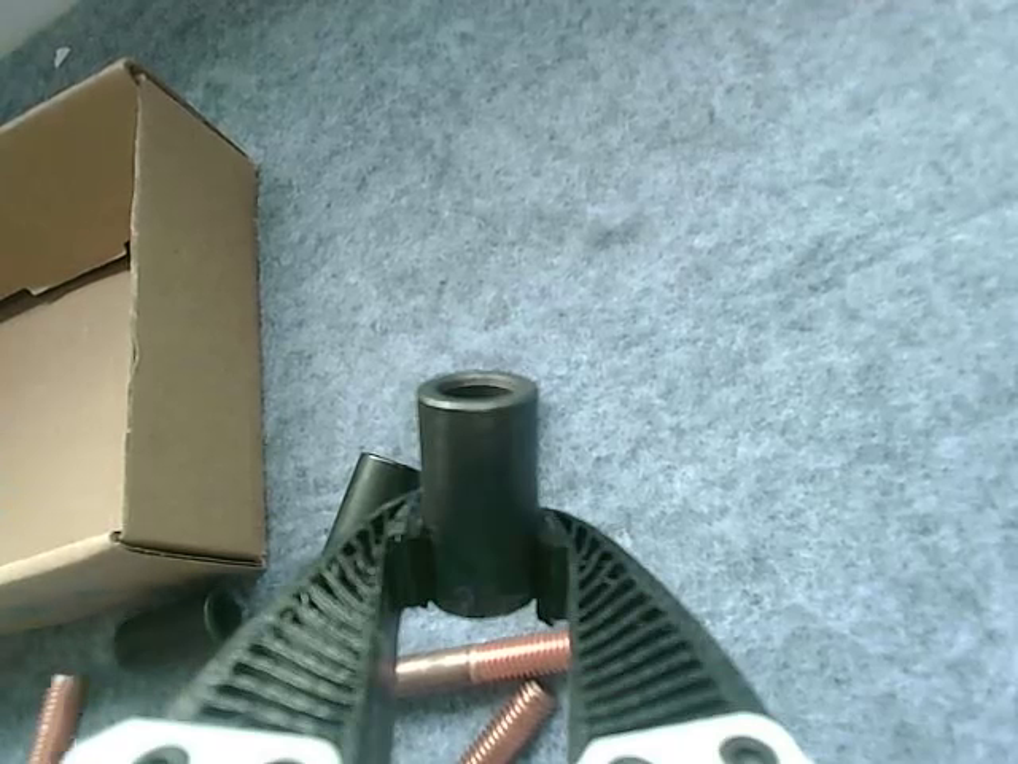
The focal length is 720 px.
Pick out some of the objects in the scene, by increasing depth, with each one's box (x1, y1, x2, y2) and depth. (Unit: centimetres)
copper threaded rod: [460, 680, 555, 764]; 16.4 cm
copper threaded rod: [396, 630, 571, 697]; 16.5 cm
brown cardboard box: [0, 62, 264, 632]; 17.7 cm
copper threaded rod: [29, 675, 84, 764]; 21.3 cm

